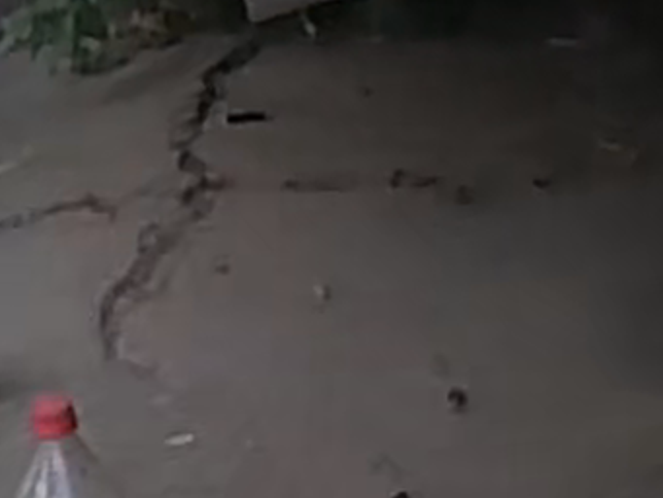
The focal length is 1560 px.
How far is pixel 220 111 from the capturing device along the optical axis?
9.651 feet

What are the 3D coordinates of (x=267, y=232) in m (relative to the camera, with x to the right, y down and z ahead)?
(-0.093, -0.024, 2.327)

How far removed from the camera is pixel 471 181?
256.4 centimetres

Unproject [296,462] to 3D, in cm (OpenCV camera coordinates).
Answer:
(-3.5, 21.7, 160.0)

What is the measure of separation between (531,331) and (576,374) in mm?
179

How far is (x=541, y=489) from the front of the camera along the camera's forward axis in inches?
60.80

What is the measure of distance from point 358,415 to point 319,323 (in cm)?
27.1

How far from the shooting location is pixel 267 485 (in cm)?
155.6

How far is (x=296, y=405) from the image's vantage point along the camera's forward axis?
1754 millimetres

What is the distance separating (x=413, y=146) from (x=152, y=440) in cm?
110.4

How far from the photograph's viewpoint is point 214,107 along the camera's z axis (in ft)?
9.71

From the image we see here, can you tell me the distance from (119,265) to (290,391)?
0.52 metres

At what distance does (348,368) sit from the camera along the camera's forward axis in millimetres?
1843

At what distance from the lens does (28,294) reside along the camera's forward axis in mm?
2103

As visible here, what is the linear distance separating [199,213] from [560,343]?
776 mm

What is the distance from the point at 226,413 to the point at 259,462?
13.7 cm

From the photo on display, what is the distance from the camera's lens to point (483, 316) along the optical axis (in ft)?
6.57

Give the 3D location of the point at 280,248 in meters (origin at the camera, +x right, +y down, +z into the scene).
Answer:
(-0.071, -0.001, 2.264)
